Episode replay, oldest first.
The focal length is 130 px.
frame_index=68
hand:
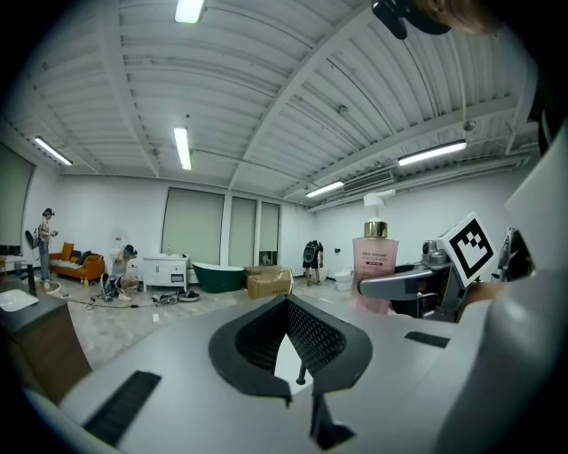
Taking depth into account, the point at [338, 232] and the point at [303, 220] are 1.33 m apart.
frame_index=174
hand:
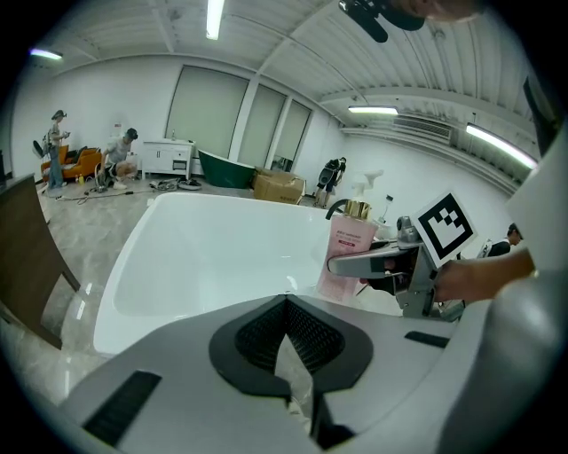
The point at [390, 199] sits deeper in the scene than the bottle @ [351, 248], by 2.62 m.
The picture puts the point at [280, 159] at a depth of 3.58 m.
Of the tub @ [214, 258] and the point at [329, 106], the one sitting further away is the point at [329, 106].
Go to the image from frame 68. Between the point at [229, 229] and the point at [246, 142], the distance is 2.42 m.
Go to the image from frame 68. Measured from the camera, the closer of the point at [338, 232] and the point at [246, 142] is the point at [246, 142].
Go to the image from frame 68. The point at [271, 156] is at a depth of 2.49 m.
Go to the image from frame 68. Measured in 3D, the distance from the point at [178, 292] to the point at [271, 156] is 3.28 m.
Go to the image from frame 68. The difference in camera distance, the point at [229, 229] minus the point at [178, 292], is 1.59 m.
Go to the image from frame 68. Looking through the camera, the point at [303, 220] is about 4.90 m away.
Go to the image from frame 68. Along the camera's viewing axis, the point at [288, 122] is 1.66 m out.
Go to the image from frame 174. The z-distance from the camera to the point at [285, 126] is 3.08 m.
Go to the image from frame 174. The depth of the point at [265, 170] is 2.92 m.
